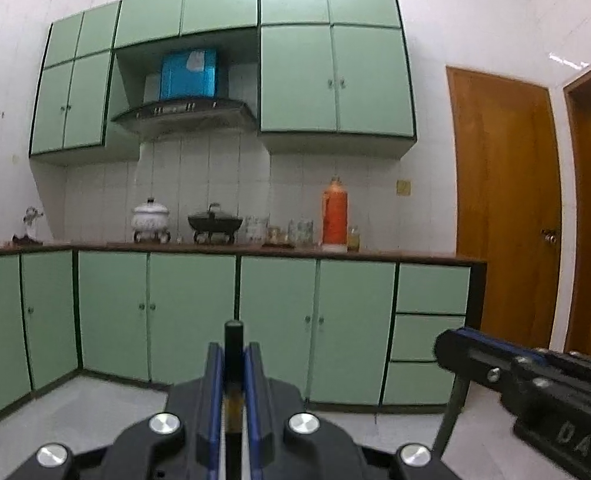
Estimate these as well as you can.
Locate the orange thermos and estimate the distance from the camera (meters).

(335, 210), 1.70 m

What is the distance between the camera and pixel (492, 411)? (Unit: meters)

From where the picture was taken, pixel (492, 411) is about 1.62 m away.

